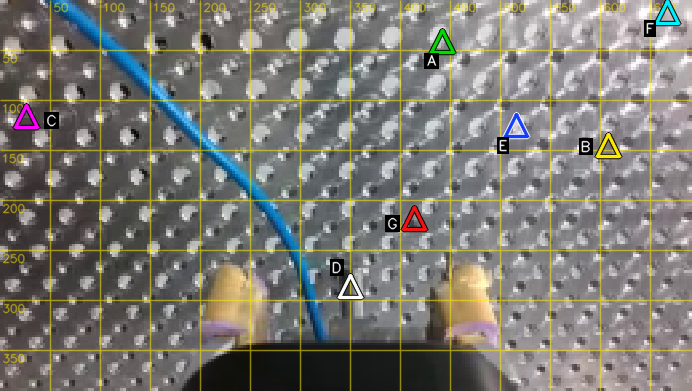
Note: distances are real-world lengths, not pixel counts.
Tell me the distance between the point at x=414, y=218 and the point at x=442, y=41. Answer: They're about 86 millimetres apart.
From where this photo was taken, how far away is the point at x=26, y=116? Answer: Roughly 229 millimetres.
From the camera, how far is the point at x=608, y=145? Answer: Its depth is about 238 millimetres.
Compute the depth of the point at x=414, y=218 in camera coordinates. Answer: Maybe 253 millimetres.
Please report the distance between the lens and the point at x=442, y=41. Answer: It's roughly 217 millimetres from the lens.
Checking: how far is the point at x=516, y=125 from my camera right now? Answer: Depth: 234 millimetres.
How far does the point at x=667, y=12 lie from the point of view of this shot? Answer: It's about 213 millimetres away.
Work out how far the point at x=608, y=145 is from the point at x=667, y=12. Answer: approx 59 millimetres
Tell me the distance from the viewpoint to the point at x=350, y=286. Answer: Around 251 millimetres.
